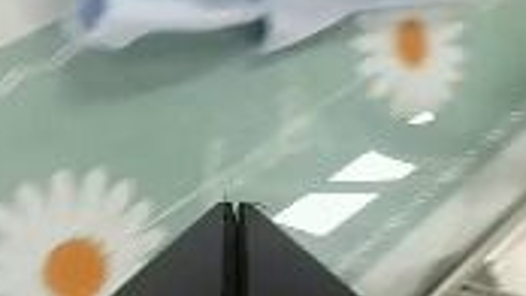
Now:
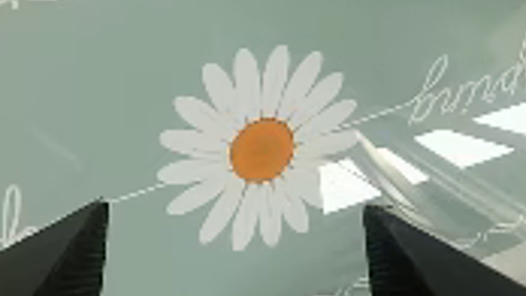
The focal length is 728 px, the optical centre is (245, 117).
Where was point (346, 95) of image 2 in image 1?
[136, 202]
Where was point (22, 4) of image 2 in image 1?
out of view
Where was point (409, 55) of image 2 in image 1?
[186, 150]
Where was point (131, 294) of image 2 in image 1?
out of view
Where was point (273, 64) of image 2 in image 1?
[56, 194]
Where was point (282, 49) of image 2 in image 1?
[61, 177]
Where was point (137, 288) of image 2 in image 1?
out of view
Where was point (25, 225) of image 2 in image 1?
out of view
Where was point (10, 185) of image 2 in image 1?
out of view
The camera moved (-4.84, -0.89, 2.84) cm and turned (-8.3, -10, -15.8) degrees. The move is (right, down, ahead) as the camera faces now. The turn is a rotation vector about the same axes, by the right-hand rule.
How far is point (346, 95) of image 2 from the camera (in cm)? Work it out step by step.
In image 1: (136, 202)
Lens distortion: small
Corrected for the turn = (136, 202) rotated by (8.3, 10, 15.8) degrees = (258, 82)
Parallax in x = 258 - 346 = -88 px
Pixels from centre = 258 - 245 = 13 px
Depth = (focal length * move right - pixels from centre * move ahead) / parallax = (728 * (-4.84) - 13 * 2.84) / (-88) = (-3523.52 - 36.92) / (-88) = -3560.44 / (-88) = 40.5 cm
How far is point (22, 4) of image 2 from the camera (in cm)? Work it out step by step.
In image 1: out of view, so can't triangulate
Depth by eye ~ 32.8 cm
